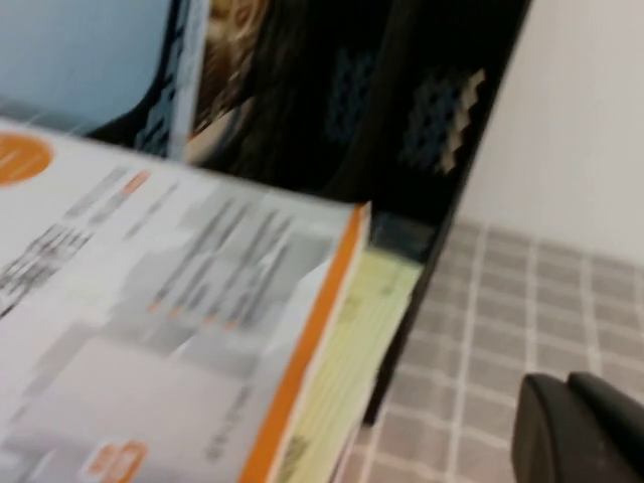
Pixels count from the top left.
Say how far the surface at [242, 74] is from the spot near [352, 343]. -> about 27.6 cm
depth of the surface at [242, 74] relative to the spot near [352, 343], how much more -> about 20.1 cm
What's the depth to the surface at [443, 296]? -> about 52.2 cm
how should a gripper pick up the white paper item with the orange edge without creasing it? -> gently, by its edge
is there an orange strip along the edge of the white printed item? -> yes, an orange strip runs along its right edge.
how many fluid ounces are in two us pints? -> there are 32 us fluid ounces in two us pints.
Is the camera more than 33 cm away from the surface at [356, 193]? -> yep
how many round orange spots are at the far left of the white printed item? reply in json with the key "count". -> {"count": 1}
